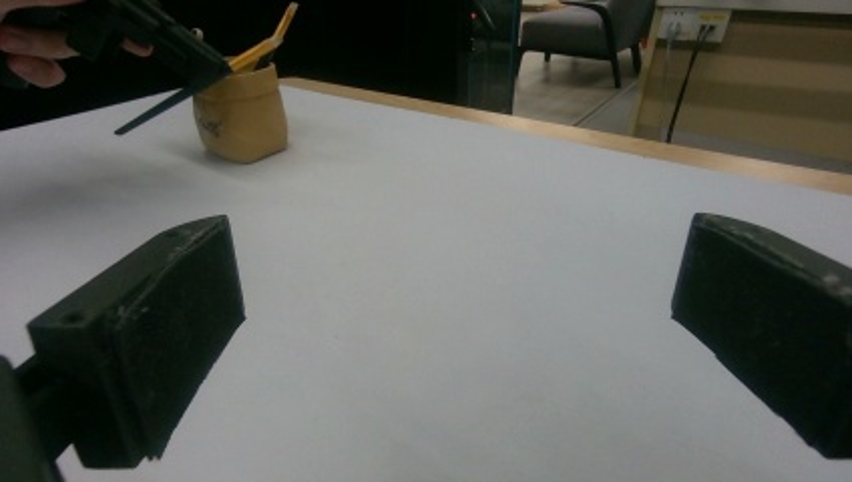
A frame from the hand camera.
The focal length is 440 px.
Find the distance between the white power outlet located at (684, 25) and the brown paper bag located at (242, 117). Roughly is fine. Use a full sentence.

The Euclidean distance from the white power outlet located at (684, 25) to the brown paper bag located at (242, 117) measures 1.38 m.

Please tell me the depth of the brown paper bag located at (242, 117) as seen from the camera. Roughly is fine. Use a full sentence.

The depth at the brown paper bag located at (242, 117) is 0.37 m.

